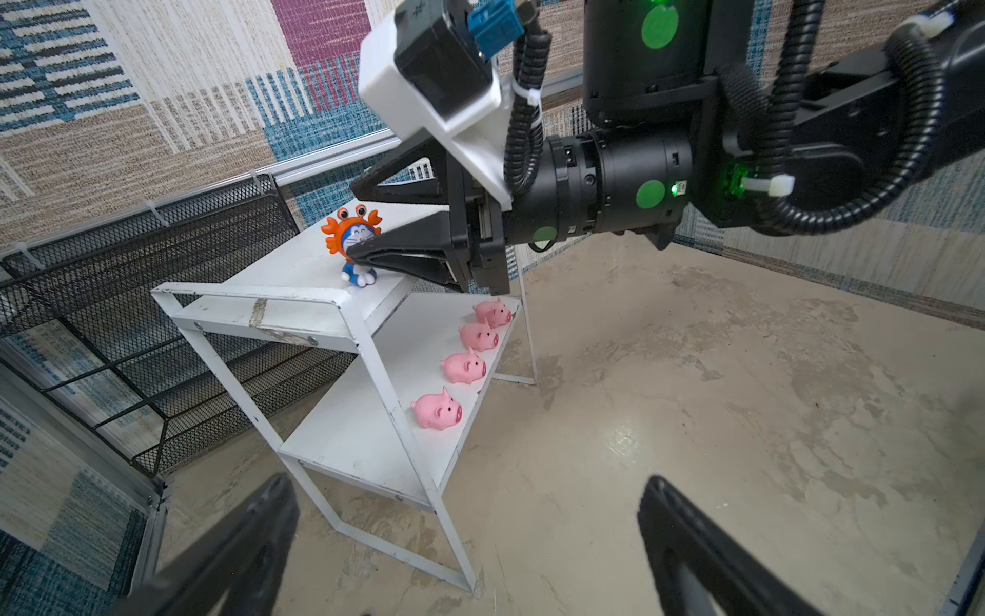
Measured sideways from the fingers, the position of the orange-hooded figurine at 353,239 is 3 inches to the left.
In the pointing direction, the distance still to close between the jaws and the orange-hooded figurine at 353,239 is 6 inches.
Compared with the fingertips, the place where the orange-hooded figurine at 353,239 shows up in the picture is higher.
